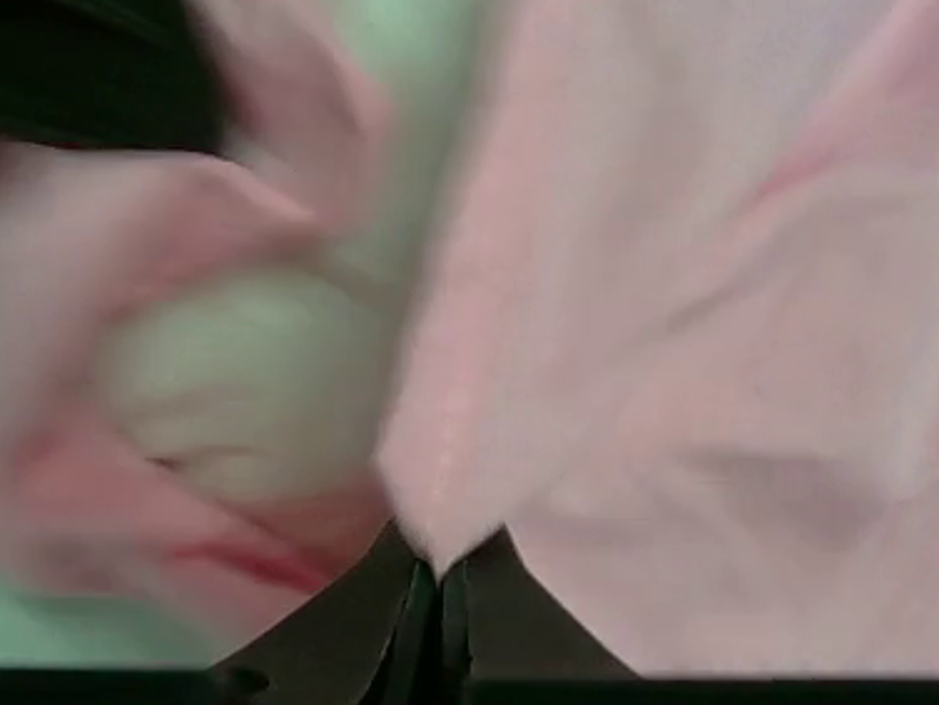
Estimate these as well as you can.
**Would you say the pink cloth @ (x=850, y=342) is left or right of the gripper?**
right

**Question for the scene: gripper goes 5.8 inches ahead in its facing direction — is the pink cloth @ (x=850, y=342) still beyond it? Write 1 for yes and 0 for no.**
0

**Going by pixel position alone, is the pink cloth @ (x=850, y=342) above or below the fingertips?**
above

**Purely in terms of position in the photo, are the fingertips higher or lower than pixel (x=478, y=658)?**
higher

